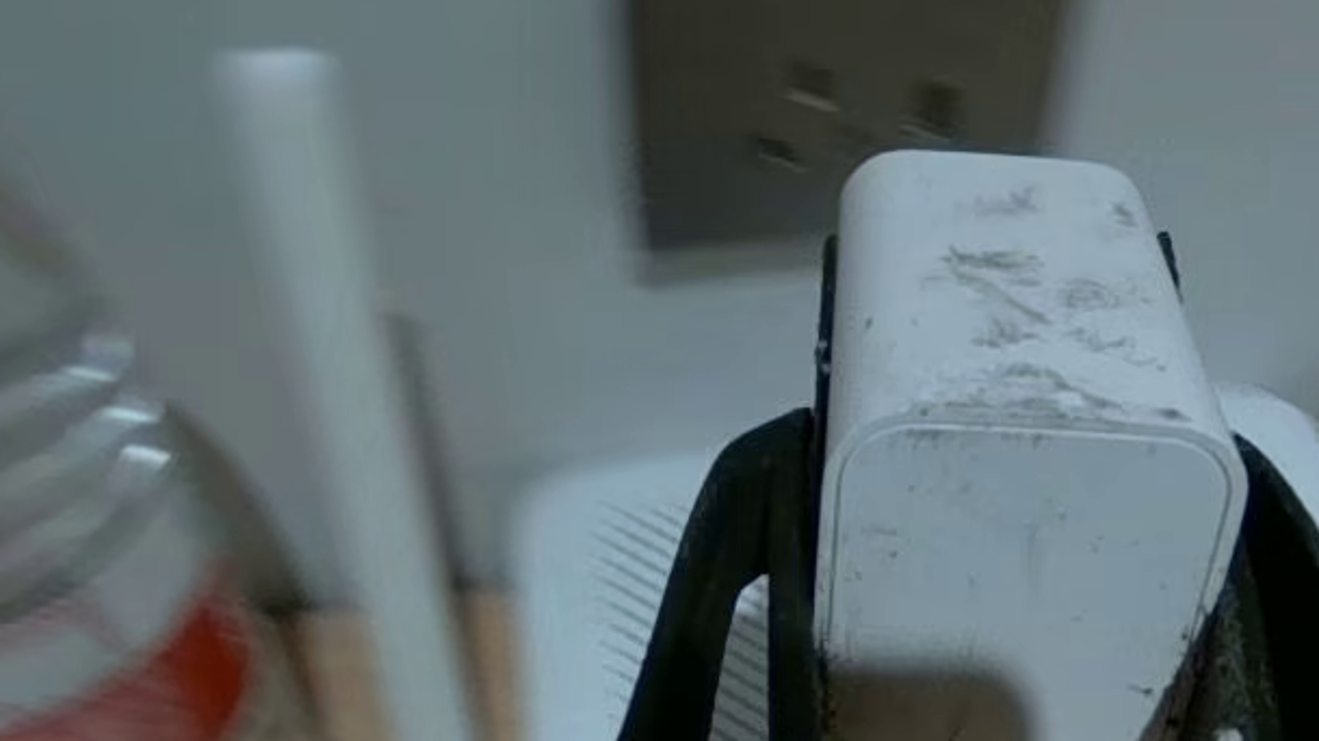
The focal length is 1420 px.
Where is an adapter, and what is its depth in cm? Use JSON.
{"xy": [1014, 527], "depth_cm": 9.8}
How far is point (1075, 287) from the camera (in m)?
0.109
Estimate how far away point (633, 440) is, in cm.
34.7
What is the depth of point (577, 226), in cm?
29.9
